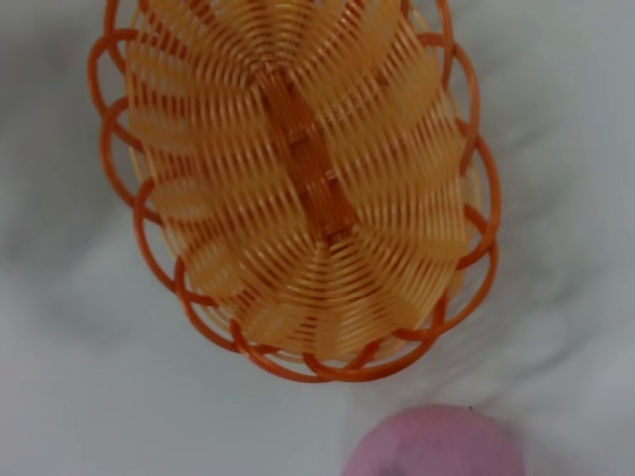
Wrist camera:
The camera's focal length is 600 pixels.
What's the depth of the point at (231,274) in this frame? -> Approx. 21.3 centimeters
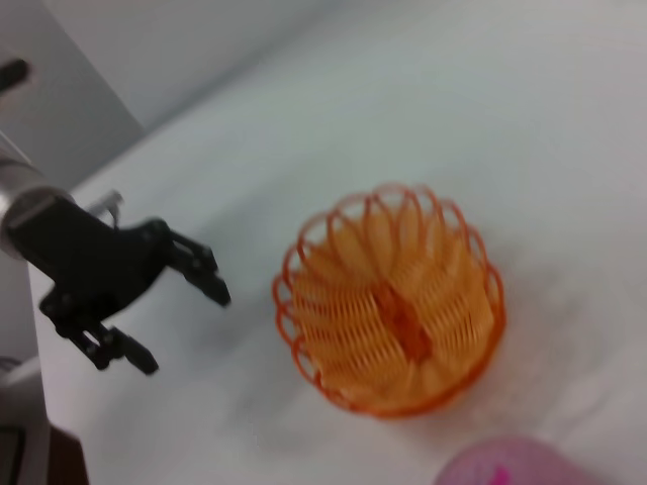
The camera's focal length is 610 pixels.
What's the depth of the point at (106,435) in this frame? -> Approx. 42.1 centimeters
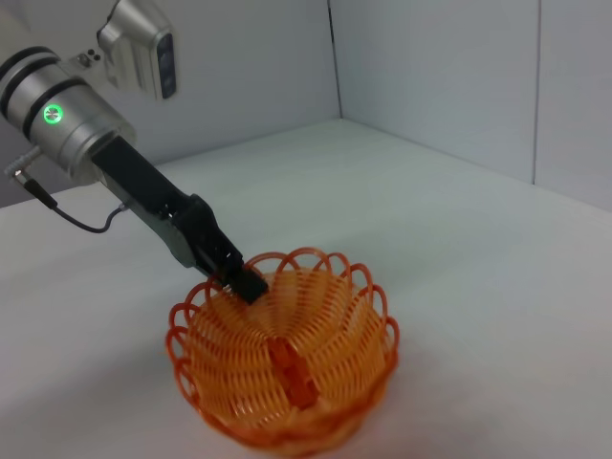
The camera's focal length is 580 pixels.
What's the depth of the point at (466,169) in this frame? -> Approx. 62.9 centimeters
